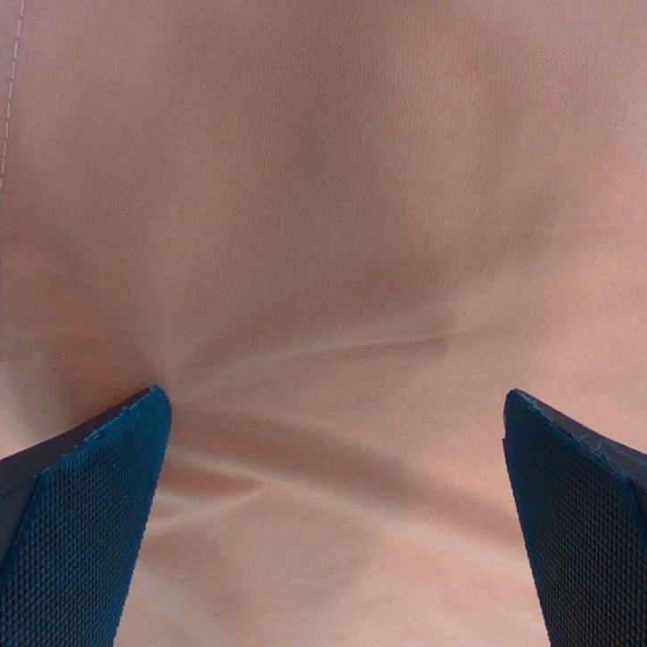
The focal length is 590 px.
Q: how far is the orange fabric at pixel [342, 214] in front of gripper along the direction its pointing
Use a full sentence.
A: Along the gripper's pointing direction, the orange fabric at pixel [342, 214] lies ahead of the fingertips by 33mm.
